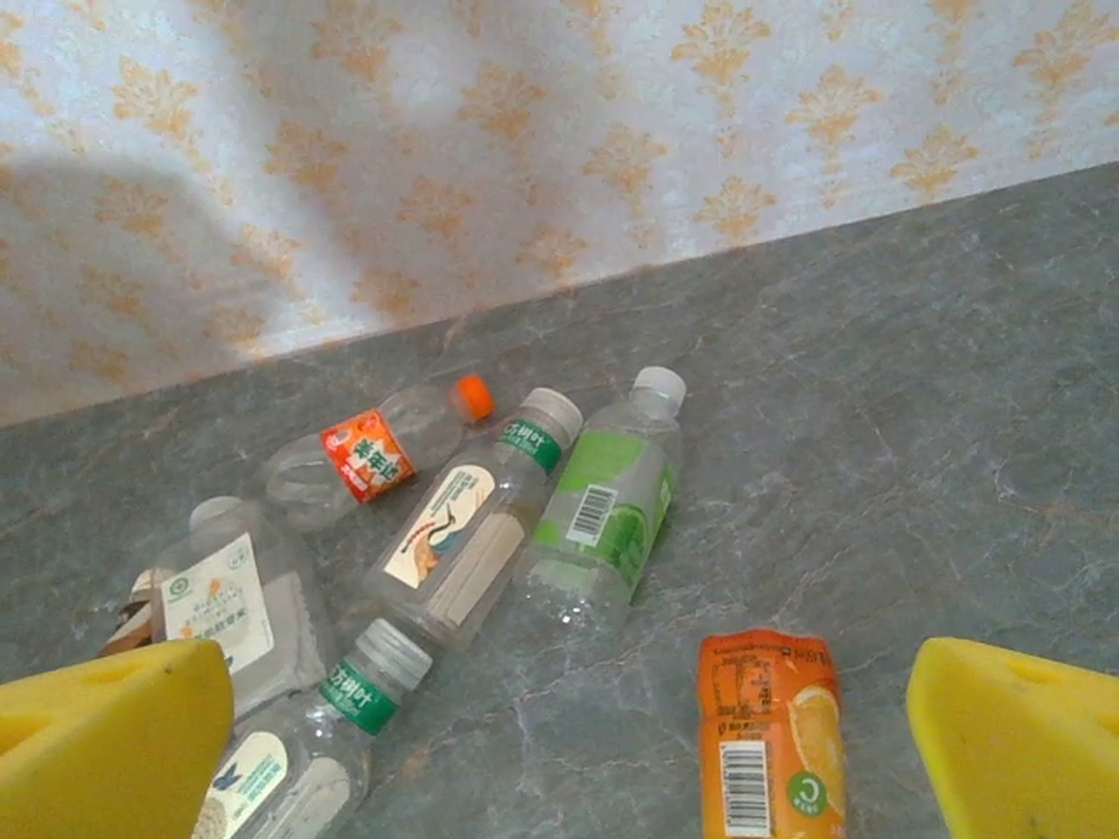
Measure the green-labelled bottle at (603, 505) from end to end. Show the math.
Actual span ≈ 16.1 cm
Endpoints: (559, 620), (658, 368)
Span in the image = √((658 - 559)² + (620 - 368)²) = 271 px
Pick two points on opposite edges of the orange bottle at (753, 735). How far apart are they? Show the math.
Actual span ≈ 5.8 cm
Endpoints: (698, 737), (839, 732)
Span in the image = √((839 - 698)² + (737 - 732)²) = 141 px
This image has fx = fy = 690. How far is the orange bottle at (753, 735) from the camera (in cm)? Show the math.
Distance = focal length × actual span / span in the image = 690 × 5.8 / 141 = 28.4 cm
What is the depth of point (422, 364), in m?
0.551
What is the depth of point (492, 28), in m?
0.410
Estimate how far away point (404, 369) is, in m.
0.552
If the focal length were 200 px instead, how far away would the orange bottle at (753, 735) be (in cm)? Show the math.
Distance = focal length × actual span / span in the image = 200 × 5.8 / 141 = 8.2 cm
